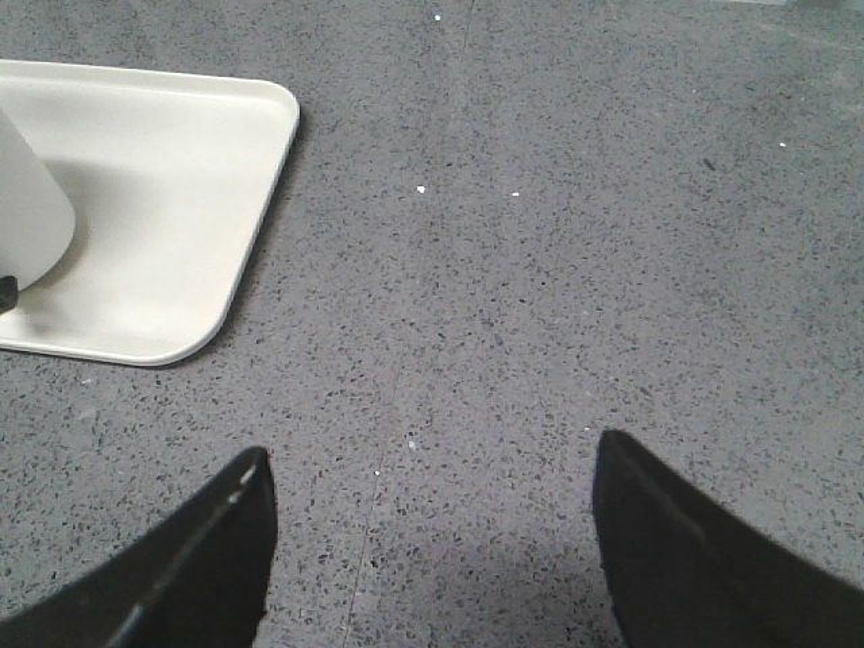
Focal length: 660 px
Along the approach vector, what's the offset from the TCP to the white mug in centimetres? Reply in plain English.
To be level with the white mug, the gripper must still advance 23.7 cm.
Is the white mug sitting left or right of the fingertips? Reply in plain English.
The white mug is positioned to the gripper's left.
